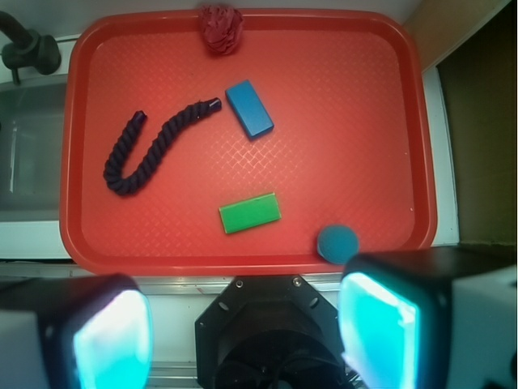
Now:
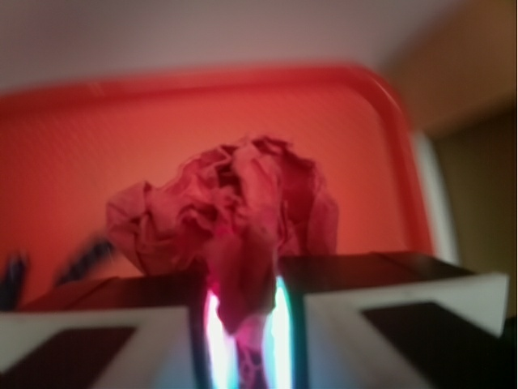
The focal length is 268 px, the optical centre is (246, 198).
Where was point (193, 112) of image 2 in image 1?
[268, 38]
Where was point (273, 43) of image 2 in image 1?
out of view
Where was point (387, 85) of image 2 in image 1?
[416, 33]
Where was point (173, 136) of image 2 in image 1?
[252, 52]
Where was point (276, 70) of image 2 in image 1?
[332, 13]
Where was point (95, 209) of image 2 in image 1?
[194, 92]
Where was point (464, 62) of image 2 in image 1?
[465, 11]
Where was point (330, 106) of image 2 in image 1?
[371, 46]
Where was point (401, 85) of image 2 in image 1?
[427, 33]
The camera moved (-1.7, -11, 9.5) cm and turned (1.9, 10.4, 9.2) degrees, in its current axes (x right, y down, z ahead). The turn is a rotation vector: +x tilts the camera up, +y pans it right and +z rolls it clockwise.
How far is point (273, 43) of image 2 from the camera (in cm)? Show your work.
Same point in image 1: out of view, so can't triangulate
Depth ≈ 21.3 cm
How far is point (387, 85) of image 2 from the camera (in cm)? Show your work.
Same point in image 1: (416, 33)
Lens distortion: too large to triangulate
Depth ≈ 24.1 cm
